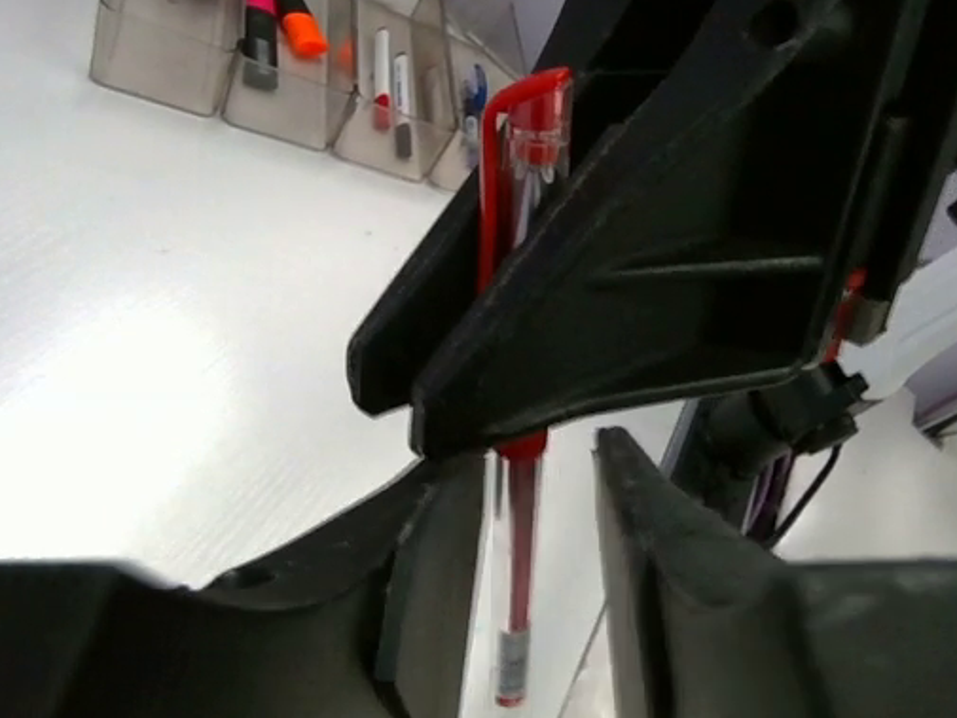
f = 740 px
Q: How far must the jaws travel forward to reach the level of the red pen?
A: ~0.4 in
